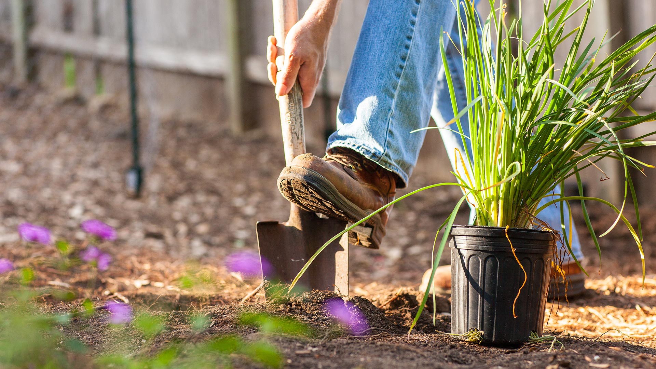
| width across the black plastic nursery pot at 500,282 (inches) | 7.5 |
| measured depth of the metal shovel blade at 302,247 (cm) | 159.5 |
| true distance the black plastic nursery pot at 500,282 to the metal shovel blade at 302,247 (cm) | 42.5 |
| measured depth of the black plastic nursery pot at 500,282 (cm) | 133.1 |
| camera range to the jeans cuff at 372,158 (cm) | 155.0 |
